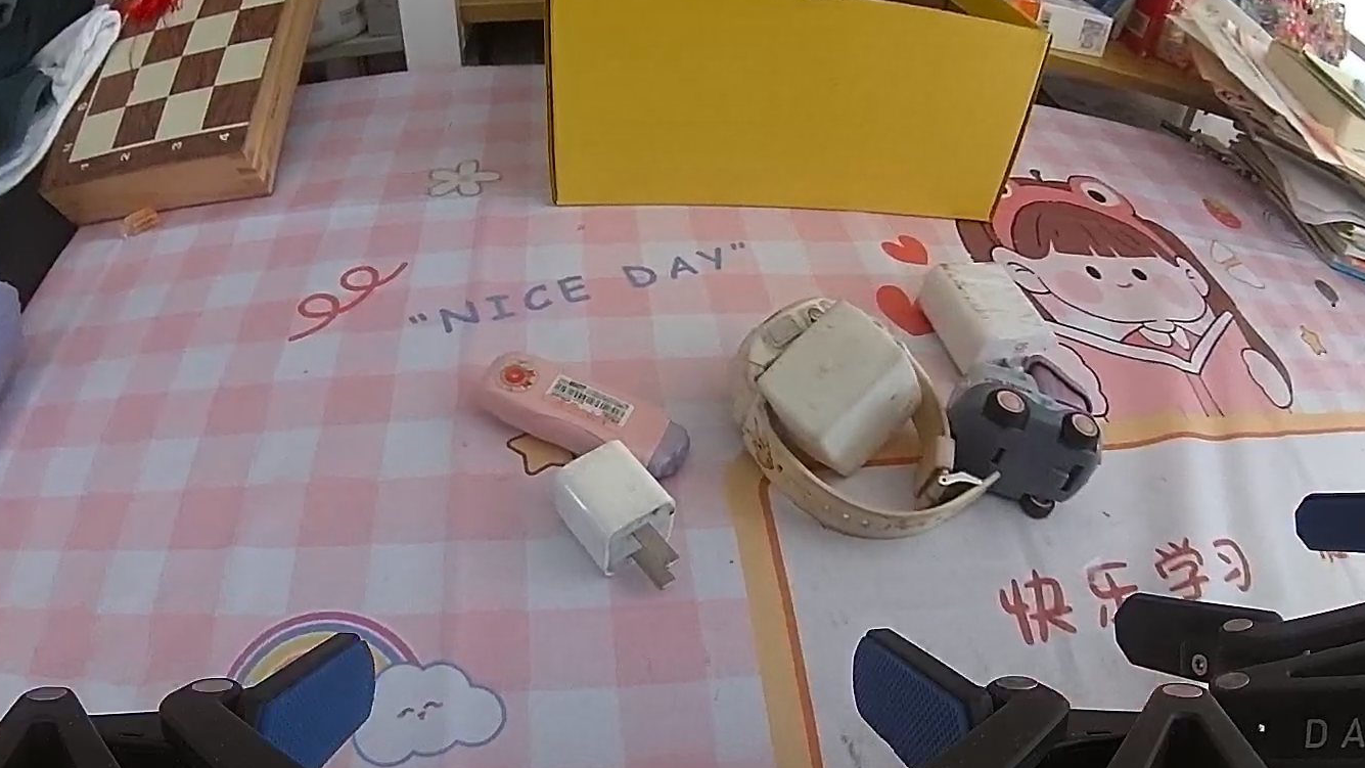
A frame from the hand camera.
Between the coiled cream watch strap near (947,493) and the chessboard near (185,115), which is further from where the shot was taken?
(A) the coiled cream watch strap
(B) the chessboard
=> B
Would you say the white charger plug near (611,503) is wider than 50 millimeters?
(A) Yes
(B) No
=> B
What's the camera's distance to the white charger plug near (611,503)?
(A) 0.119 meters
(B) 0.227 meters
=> B
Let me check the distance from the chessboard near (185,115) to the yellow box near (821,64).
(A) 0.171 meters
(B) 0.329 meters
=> B
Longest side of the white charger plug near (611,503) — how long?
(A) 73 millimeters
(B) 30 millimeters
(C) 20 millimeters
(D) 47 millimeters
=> D
